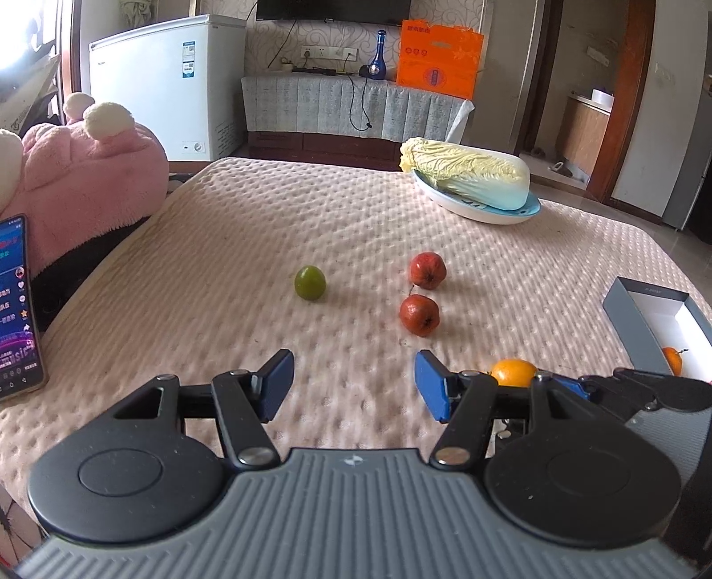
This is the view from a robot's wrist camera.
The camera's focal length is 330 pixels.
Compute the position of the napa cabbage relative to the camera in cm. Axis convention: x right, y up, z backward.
(15.6, 14.5, -43.2)
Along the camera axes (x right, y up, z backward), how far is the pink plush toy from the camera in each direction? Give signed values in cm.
(-27.0, 10.0, -23.8)
